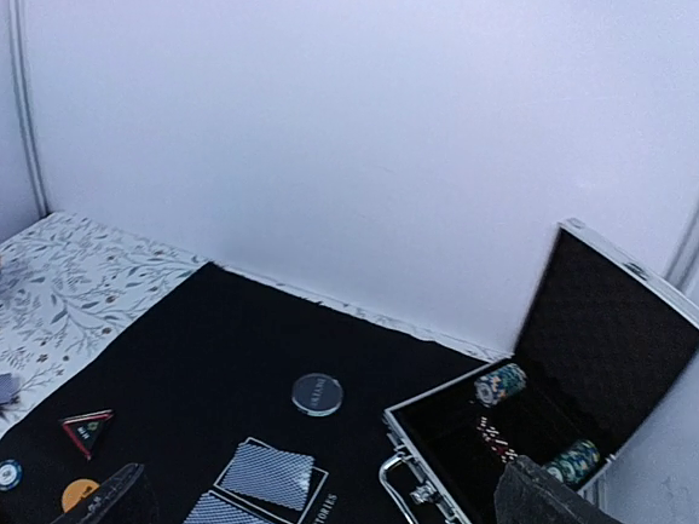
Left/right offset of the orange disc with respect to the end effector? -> 9.9 inches left.
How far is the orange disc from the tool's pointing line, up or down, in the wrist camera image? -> 9.9 inches down.
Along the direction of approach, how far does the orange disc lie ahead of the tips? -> Approx. 6.1 inches.
